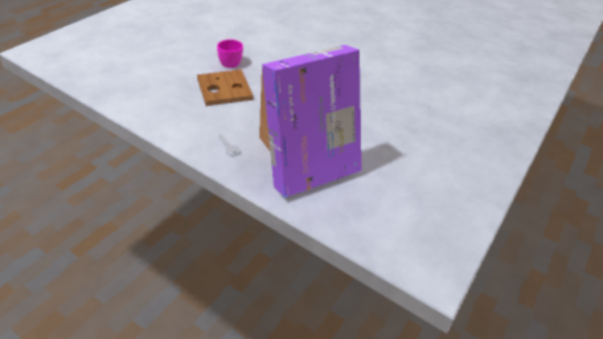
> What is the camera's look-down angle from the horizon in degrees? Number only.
42
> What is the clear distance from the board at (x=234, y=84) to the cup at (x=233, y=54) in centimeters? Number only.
1.9
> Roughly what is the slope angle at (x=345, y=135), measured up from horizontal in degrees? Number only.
74
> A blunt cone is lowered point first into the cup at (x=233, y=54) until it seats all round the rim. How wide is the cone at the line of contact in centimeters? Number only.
4.2
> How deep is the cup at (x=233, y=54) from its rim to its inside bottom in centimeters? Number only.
2.8
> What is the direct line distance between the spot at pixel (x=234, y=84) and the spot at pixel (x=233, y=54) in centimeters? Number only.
6.3
